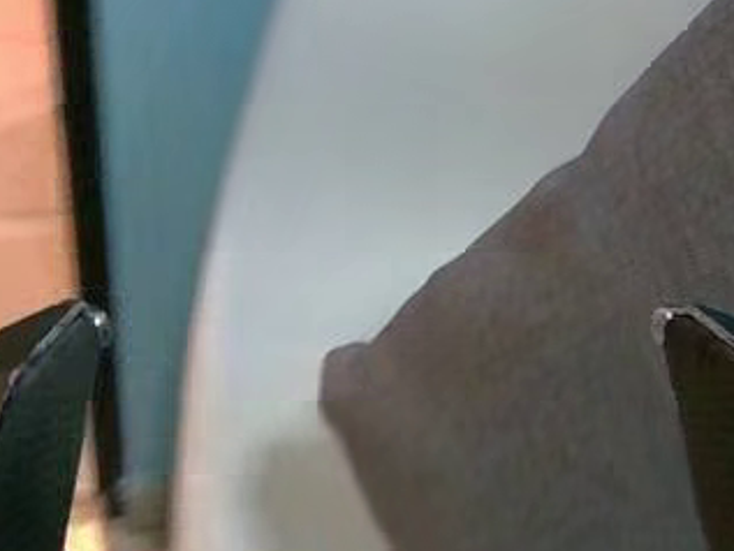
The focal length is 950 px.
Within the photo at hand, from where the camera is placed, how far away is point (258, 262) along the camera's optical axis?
0.62 meters

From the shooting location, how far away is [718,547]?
4.01 inches

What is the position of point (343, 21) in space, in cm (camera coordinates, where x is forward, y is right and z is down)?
(57.0, -1.4, -15.6)

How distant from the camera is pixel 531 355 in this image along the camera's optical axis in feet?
1.09

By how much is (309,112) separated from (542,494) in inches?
13.28

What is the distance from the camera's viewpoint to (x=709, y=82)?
0.897ft

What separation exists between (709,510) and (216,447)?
0.48 m

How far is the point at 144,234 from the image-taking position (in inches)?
29.56

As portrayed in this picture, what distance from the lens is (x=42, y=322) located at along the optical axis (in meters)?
0.10

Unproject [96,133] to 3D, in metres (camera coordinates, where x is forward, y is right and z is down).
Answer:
(0.684, -0.199, -0.105)

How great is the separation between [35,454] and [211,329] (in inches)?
20.37

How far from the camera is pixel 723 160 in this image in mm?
267

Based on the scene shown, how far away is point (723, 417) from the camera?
100 mm

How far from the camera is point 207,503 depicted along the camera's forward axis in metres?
0.53

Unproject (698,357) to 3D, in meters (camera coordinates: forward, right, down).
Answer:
(0.106, 0.036, 0.009)
